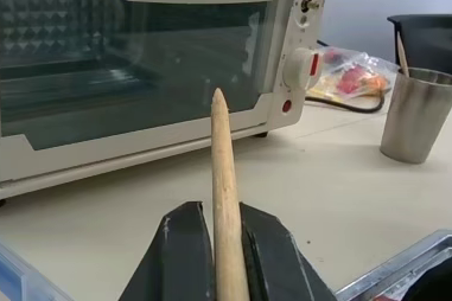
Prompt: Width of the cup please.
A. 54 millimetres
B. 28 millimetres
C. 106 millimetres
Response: A

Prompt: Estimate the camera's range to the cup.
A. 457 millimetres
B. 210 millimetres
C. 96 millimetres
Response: A

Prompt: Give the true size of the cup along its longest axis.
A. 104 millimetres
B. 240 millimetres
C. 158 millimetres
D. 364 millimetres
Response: A

